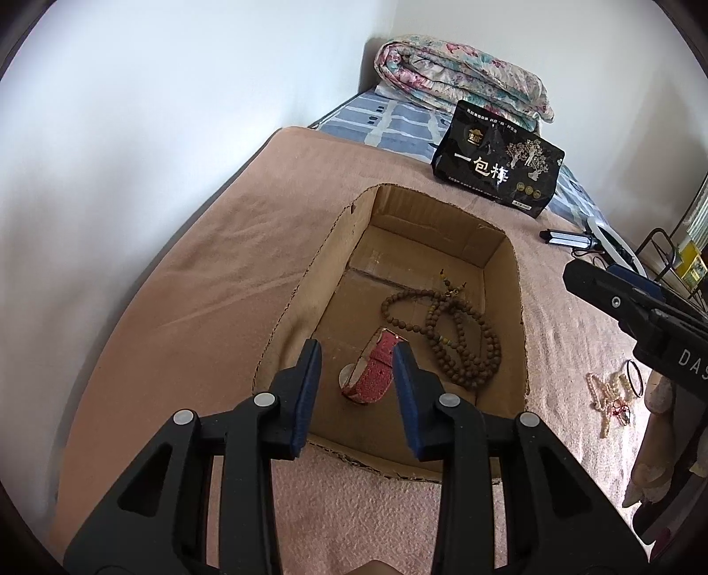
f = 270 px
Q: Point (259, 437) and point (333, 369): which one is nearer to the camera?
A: point (259, 437)
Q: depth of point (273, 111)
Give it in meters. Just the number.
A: 0.410
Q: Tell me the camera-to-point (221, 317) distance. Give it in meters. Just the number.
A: 0.222
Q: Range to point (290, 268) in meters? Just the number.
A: 0.270
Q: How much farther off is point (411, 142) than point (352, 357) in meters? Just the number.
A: 0.362
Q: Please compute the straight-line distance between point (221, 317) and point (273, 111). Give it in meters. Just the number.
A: 0.386
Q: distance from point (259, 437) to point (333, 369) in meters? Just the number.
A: 0.149
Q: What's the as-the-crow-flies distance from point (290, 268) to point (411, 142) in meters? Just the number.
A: 0.485
